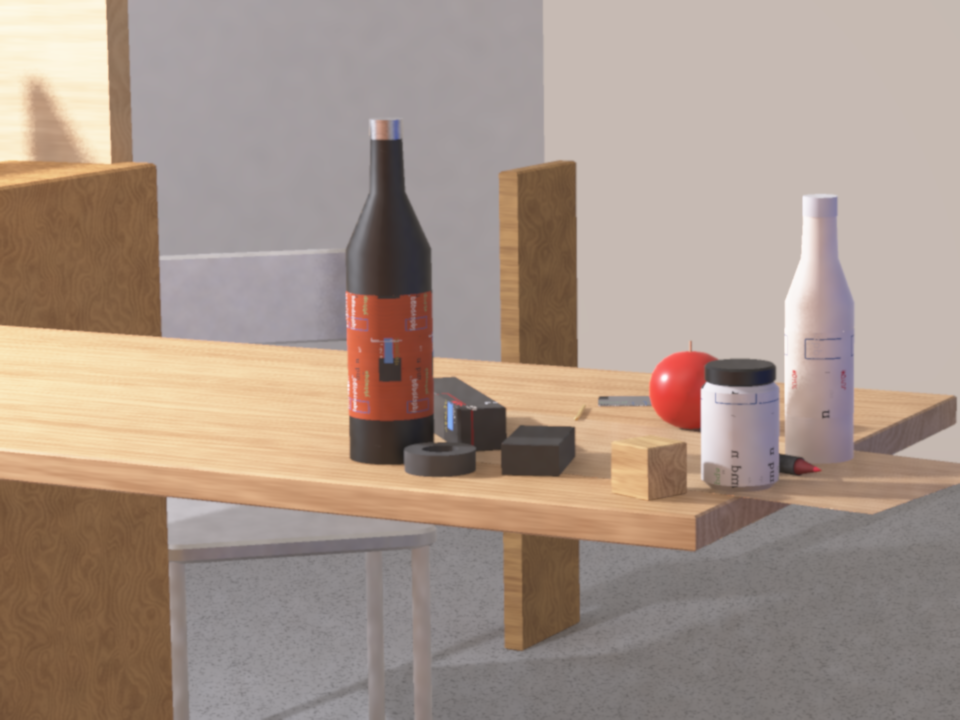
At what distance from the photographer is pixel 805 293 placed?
257.7cm

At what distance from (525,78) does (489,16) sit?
0.804 ft

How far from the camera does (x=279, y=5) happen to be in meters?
6.859

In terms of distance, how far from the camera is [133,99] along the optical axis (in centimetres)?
642.8

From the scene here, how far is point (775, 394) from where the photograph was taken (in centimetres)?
247.4

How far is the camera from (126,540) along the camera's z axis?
13.137 feet

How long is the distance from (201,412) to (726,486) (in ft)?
2.071

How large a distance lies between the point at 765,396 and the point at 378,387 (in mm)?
353

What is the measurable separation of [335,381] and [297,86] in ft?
12.972

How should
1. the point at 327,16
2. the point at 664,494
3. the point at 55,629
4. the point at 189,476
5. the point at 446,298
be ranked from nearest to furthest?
the point at 664,494, the point at 189,476, the point at 55,629, the point at 327,16, the point at 446,298

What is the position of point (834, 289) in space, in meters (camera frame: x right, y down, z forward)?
(0.307, -0.061, 2.575)

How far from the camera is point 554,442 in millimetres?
2555

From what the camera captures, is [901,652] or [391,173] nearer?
[391,173]

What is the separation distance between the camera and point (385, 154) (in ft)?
8.499

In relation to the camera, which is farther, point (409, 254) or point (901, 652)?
point (901, 652)

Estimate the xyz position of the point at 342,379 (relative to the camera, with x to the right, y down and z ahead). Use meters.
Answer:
(-0.142, 0.020, 3.067)

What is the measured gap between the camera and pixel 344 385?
3.030m
